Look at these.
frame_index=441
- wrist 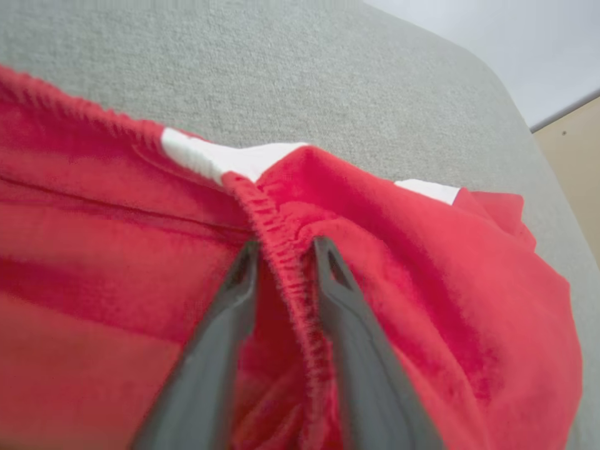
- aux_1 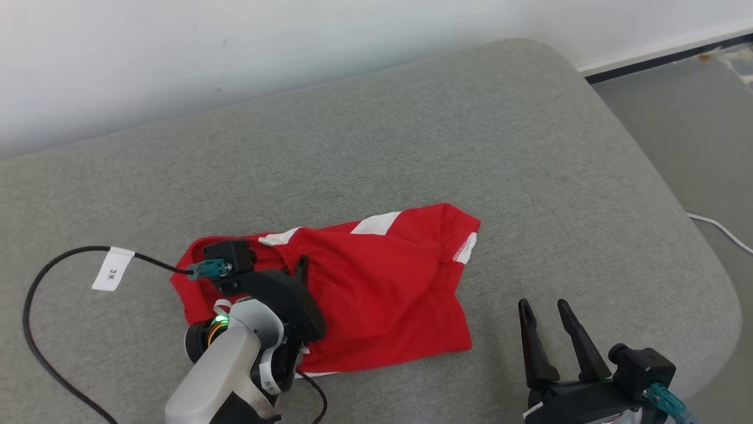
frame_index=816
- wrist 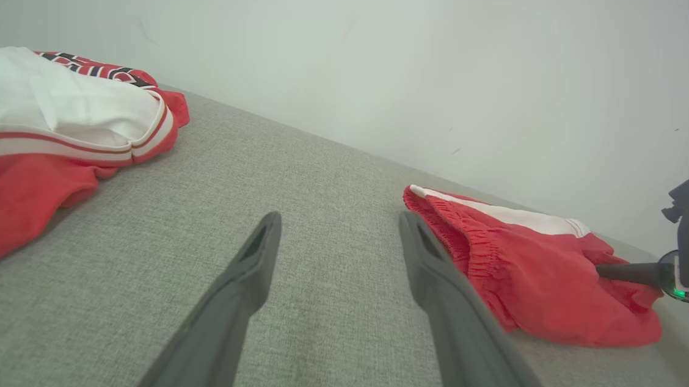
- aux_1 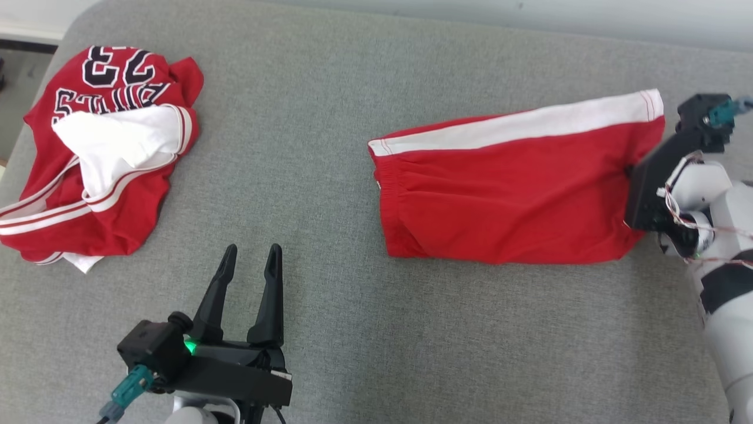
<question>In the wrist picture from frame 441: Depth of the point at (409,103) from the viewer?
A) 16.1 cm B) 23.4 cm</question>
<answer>B</answer>
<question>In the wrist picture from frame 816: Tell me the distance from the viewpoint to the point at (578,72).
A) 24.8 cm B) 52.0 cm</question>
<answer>B</answer>
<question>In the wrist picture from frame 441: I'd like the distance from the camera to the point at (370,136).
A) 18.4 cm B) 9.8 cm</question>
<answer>A</answer>
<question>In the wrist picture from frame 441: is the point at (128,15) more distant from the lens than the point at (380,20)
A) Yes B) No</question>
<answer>B</answer>
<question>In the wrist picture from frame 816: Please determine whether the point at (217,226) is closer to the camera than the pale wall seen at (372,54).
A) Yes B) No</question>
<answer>A</answer>
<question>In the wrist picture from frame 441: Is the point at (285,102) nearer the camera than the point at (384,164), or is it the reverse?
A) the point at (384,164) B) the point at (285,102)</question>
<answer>B</answer>
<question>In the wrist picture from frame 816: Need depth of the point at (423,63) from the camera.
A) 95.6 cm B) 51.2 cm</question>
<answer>B</answer>
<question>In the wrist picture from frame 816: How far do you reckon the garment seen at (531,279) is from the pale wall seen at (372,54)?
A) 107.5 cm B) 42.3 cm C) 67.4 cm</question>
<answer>B</answer>
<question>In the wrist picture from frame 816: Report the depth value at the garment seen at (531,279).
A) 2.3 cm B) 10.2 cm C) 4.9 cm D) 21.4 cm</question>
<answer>D</answer>
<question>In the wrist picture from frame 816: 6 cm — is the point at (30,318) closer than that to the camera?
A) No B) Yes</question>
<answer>A</answer>
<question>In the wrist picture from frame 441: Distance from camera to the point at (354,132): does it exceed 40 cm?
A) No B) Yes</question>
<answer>A</answer>
